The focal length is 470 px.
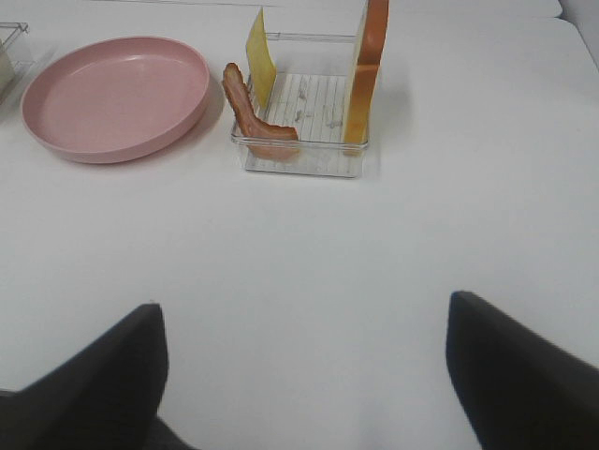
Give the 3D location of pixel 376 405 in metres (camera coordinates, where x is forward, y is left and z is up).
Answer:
(0.329, -0.053, -0.137)

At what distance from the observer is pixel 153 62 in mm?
587

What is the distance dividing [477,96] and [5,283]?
0.514 m

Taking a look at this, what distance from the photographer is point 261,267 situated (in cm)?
40.3

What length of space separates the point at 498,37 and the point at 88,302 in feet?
1.887

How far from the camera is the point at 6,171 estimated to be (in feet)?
1.586

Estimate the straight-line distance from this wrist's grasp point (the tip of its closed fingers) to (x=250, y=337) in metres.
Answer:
0.255

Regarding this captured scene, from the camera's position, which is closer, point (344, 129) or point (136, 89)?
point (344, 129)

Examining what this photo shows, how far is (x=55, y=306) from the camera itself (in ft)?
1.262

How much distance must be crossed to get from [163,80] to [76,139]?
0.127 m

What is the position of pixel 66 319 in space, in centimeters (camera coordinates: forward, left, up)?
(37.7, 18.6, -8.8)

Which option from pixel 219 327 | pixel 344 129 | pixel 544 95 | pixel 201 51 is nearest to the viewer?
pixel 219 327

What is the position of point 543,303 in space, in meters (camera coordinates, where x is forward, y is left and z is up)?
(0.376, -0.193, -0.075)

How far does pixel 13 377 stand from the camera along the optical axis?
348mm

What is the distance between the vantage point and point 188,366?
0.350 metres

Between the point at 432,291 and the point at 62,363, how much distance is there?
0.292 metres

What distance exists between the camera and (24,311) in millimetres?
382

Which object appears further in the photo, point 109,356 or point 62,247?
point 62,247

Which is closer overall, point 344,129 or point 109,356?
point 109,356

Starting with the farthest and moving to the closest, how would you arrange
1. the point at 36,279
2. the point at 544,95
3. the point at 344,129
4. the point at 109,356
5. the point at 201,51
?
1. the point at 201,51
2. the point at 544,95
3. the point at 344,129
4. the point at 36,279
5. the point at 109,356

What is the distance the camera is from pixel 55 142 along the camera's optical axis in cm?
49.7

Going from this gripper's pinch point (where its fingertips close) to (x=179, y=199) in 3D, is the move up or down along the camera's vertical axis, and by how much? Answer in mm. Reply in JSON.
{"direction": "up", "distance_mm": 40}

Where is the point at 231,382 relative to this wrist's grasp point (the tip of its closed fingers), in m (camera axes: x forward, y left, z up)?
(0.221, 0.050, -0.095)

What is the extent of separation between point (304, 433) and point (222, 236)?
0.594ft

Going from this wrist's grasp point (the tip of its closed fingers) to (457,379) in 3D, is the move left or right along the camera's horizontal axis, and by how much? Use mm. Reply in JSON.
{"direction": "right", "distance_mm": 38}

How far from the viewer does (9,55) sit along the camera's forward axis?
610mm

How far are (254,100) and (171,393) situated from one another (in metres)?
0.309
